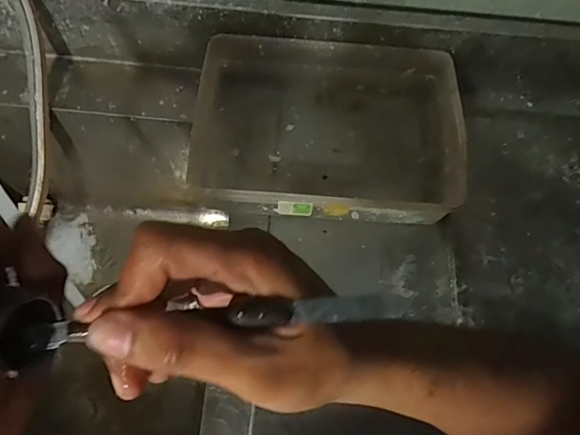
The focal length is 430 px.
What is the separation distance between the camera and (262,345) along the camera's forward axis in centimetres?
16.9

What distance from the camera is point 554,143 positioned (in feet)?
1.626

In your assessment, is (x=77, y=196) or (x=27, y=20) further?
(x=77, y=196)

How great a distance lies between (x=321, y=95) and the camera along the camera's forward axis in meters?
0.520

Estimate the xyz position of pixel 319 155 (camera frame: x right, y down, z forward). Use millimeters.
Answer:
(34, -71, 489)

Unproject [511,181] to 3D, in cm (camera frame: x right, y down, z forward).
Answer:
(24.4, -4.0, 47.4)

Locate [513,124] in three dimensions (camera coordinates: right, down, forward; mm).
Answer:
(265, -111, 511)

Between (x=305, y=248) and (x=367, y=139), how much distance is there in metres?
0.146

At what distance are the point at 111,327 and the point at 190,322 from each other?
2.9 cm

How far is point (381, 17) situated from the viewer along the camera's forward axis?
45.8cm

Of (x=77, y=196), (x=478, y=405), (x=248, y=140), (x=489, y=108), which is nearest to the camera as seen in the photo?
(x=478, y=405)

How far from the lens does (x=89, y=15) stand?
0.470 meters

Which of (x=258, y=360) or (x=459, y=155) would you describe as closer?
(x=258, y=360)

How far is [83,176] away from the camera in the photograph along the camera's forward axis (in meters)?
0.761

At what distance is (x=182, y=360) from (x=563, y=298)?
0.415 m

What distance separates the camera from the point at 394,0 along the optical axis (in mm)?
476

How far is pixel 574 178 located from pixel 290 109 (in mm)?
330

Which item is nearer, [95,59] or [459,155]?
[459,155]

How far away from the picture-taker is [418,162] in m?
0.477

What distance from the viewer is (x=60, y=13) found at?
475 mm

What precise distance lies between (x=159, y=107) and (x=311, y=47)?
19.2 centimetres

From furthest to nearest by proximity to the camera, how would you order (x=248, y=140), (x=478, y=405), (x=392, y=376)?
(x=248, y=140), (x=478, y=405), (x=392, y=376)

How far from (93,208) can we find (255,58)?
464 millimetres
